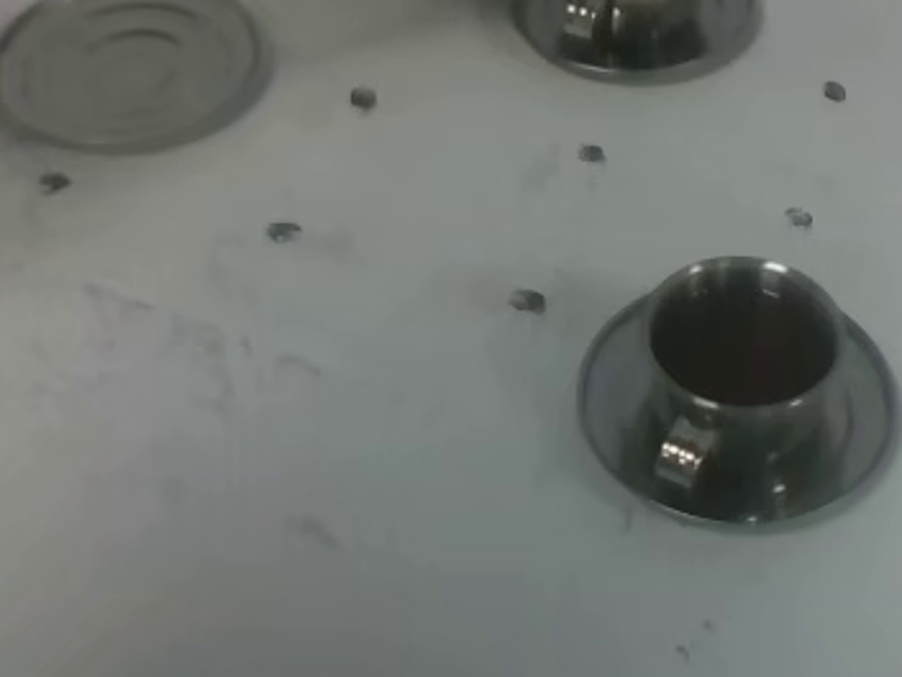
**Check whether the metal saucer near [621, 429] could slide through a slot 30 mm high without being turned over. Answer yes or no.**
Yes.

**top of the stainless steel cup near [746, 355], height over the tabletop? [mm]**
About 43 mm.

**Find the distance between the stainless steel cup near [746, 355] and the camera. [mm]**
About 442 mm.

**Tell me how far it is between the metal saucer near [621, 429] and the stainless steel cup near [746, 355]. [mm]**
About 43 mm.

